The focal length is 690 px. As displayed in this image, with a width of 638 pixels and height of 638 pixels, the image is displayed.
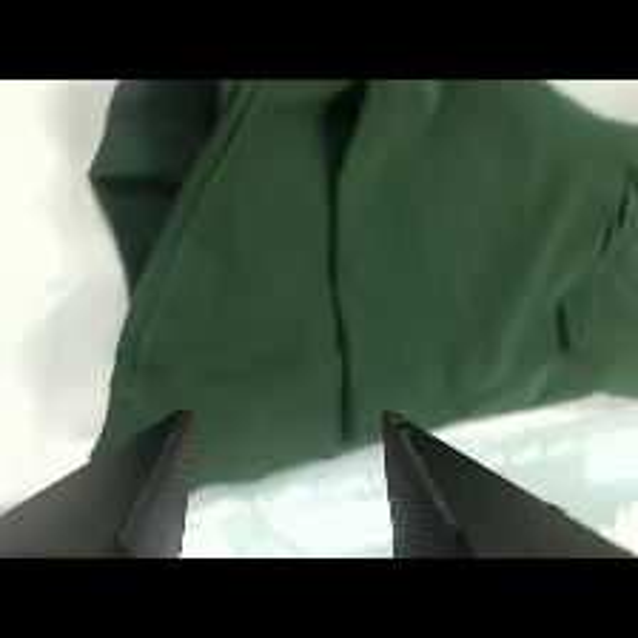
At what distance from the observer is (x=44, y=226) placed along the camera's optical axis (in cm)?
21.7

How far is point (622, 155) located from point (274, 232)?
209 millimetres

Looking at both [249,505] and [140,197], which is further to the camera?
[249,505]

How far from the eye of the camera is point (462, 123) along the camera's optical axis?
0.287 m

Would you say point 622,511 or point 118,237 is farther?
point 622,511

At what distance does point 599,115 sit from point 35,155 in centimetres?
27.9

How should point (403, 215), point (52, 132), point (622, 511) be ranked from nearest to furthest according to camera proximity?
point (52, 132) → point (403, 215) → point (622, 511)

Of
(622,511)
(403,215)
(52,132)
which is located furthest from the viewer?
(622,511)

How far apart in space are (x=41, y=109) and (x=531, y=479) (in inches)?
13.42

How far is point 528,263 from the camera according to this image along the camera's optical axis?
12.75 inches

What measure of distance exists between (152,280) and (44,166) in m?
0.048

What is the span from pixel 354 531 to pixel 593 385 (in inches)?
6.72

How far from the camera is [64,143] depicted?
21.3 centimetres

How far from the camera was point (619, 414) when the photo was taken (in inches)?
17.72

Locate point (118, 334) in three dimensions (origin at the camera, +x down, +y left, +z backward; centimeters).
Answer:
(0.2, 6.3, -24.1)

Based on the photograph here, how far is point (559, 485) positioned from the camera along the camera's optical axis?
0.434 m

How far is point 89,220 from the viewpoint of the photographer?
0.735 ft

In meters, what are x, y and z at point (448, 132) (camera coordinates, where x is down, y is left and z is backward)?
(-0.082, -0.063, -0.284)

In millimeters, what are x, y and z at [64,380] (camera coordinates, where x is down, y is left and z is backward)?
(17, 80, -235)

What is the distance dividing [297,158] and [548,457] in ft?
0.890

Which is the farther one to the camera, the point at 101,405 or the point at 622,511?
the point at 622,511

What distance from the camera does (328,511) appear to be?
1.063 ft

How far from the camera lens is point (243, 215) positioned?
0.237 m
